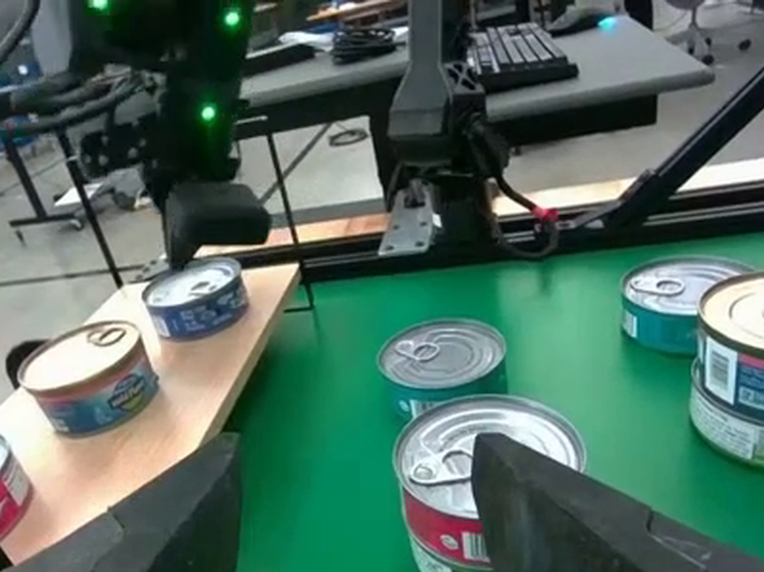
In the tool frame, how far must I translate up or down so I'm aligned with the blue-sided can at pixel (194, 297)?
You'd move 0.072 m down.
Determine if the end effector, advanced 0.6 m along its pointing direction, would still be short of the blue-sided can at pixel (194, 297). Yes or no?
No
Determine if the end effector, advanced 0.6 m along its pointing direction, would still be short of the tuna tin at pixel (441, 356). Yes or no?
No
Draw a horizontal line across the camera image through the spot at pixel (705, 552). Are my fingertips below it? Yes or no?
No.
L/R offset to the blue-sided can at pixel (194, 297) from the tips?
Approximately 0.098 m left.
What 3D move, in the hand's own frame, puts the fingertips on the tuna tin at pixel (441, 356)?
Move the gripper 0.081 m right, 0.092 m down and 0.297 m forward.
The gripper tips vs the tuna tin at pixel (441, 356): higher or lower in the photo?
The gripper tips are lower in the photo.
